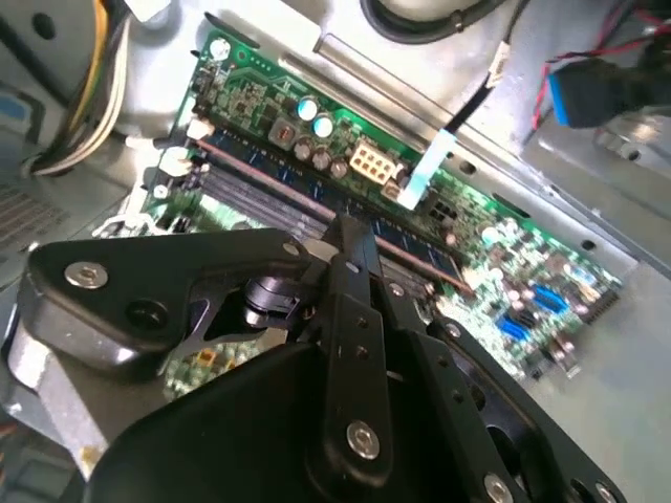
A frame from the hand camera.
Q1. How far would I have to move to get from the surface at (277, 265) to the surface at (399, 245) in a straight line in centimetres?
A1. Around 9.4 cm.

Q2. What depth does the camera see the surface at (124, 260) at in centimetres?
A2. Around 7.8 cm.

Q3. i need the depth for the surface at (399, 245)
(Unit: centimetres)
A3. Around 18.6 cm.

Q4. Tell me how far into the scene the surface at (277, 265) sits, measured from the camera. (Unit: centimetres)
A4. Around 10.3 cm.

